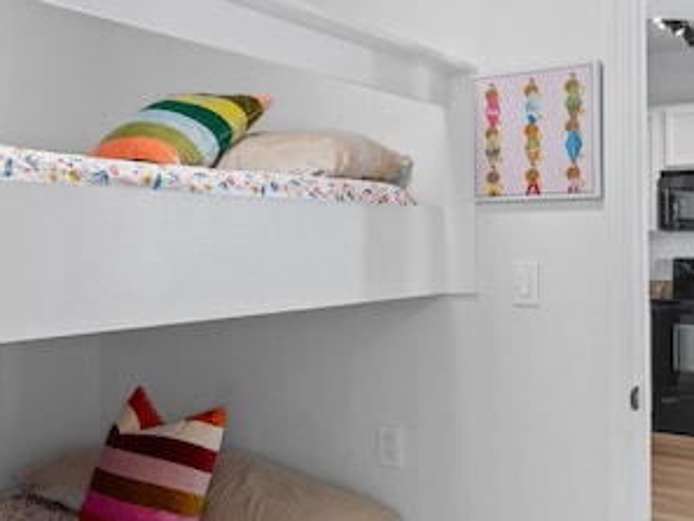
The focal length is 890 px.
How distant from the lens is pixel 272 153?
89.0 inches

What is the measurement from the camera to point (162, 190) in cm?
159

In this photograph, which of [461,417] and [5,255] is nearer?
[5,255]

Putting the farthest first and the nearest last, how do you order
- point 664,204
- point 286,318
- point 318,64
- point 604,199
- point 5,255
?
point 664,204 → point 286,318 → point 604,199 → point 318,64 → point 5,255

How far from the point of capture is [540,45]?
7.89 feet

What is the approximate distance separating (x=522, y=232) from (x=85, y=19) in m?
1.93

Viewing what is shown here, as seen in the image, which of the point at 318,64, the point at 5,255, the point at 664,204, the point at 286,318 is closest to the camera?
the point at 5,255

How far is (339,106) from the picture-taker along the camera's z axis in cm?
279

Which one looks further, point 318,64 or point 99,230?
point 318,64

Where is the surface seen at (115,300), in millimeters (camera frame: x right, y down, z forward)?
(-389, 67, 1470)

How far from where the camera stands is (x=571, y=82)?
233 centimetres

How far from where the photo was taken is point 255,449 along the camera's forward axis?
117 inches

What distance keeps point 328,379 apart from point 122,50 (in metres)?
1.49

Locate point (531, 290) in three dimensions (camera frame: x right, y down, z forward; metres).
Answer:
(0.49, 0.08, 2.43)

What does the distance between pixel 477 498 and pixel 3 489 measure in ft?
5.55

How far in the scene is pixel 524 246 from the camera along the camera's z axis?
8.03ft

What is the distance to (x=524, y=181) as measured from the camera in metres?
2.42

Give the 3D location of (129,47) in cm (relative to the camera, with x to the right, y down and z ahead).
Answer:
(-81, -79, 329)

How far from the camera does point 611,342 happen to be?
230 centimetres

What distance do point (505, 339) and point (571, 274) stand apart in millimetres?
255

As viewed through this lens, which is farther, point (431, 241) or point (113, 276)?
point (431, 241)

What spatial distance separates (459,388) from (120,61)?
179cm

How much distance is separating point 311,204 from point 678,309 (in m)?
4.54
